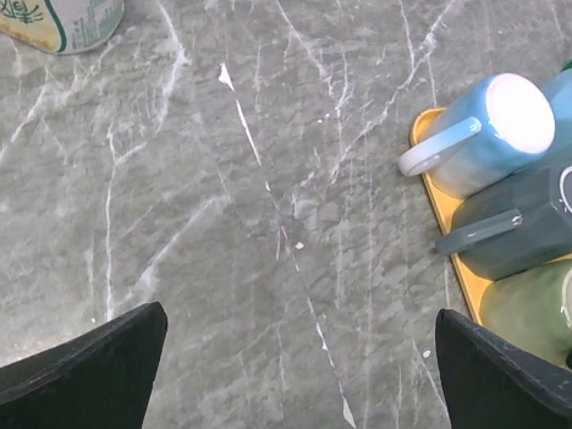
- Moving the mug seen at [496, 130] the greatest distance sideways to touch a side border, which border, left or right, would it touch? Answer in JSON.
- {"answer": "left"}
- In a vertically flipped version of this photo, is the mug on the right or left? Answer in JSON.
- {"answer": "right"}
